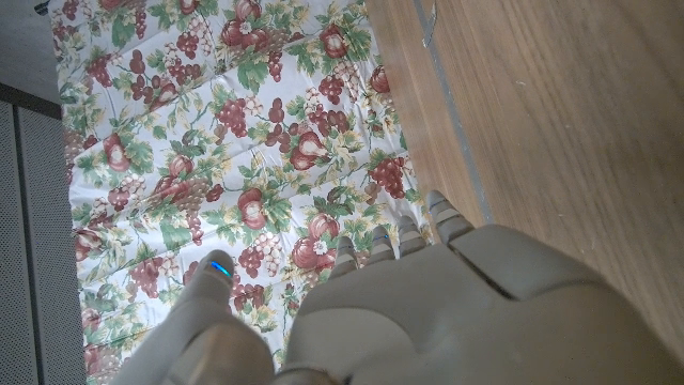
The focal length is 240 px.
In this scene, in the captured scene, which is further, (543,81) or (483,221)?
(483,221)

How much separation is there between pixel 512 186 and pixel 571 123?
7.1 cm

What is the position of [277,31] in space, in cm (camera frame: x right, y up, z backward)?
(-16.4, 41.1, -62.7)

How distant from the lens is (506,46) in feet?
0.554

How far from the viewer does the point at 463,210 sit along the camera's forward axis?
308 mm

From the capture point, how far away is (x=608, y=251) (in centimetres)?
13.3

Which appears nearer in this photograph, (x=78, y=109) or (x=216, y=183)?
(x=216, y=183)

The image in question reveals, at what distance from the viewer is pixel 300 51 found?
0.573 meters

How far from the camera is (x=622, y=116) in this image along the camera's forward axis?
0.111m

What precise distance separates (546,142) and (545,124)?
1.1 centimetres

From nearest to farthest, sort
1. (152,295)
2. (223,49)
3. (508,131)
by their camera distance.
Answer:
(508,131)
(152,295)
(223,49)

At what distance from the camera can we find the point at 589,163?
5.12 inches

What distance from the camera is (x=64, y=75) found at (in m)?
0.679

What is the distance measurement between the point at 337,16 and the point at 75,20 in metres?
0.760

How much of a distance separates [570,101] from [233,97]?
2.097ft

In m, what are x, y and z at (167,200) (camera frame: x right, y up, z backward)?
(-0.419, 0.001, -0.578)

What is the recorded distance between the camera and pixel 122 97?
0.655 m

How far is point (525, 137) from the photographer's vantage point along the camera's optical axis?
0.563 feet

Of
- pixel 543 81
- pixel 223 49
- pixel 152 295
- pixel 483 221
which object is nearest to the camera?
pixel 543 81

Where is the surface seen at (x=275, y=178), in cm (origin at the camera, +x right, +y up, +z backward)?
(-15.2, 5.0, -56.2)

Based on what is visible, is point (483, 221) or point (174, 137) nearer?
point (483, 221)

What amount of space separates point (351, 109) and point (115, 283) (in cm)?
68.8

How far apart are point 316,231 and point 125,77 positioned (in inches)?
26.31
